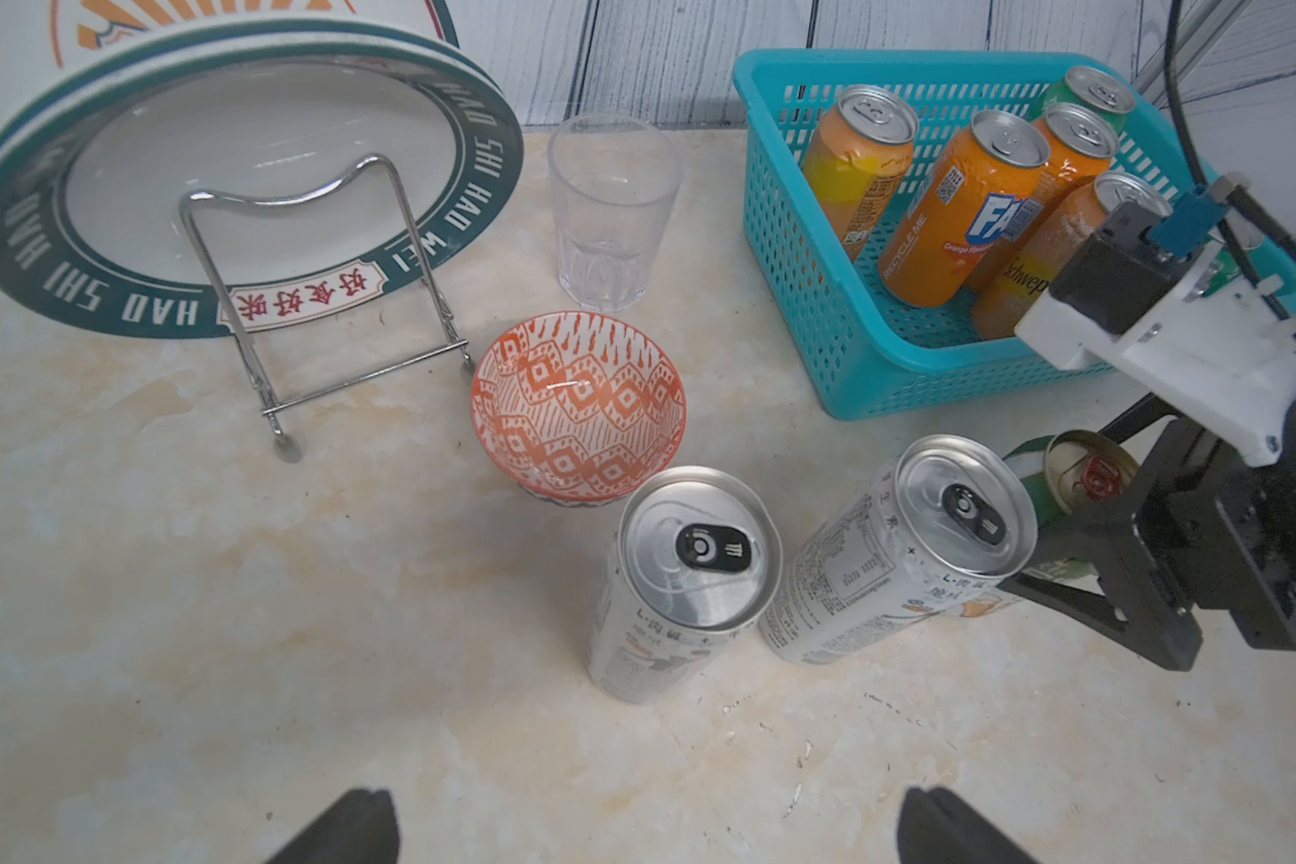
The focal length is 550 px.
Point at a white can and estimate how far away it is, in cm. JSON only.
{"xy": [936, 530], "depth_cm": 19.0}
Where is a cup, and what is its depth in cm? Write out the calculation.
Pixel: (626, 223)
Edge pixels: (554, 212), (670, 212)
Size in pixels = 670 − 554 = 116 px
True size ≈ 7.0 cm
Distance = focal length × true size ÷ size in pixels = 550 × 7.0 ÷ 116 = 33.2 cm
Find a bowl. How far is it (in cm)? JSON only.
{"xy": [577, 390], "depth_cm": 33.9}
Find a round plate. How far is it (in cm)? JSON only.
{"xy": [245, 104], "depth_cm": 18.5}
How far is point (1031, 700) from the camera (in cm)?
32.1
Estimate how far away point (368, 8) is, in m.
0.244
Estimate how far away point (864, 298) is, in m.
0.289
